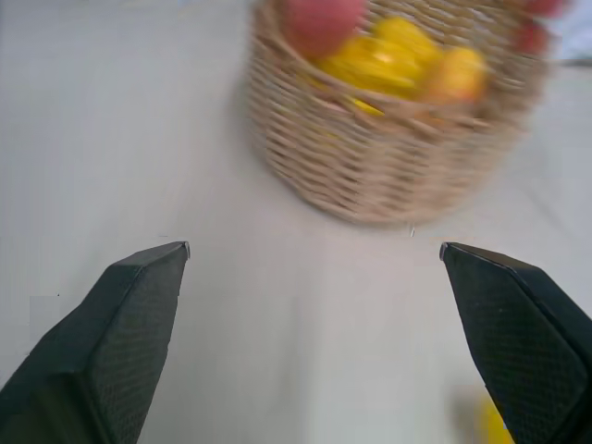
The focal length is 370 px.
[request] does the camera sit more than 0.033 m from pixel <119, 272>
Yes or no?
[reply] Yes
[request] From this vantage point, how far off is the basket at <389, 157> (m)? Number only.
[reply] 0.201
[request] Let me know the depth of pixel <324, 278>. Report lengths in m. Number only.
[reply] 0.236
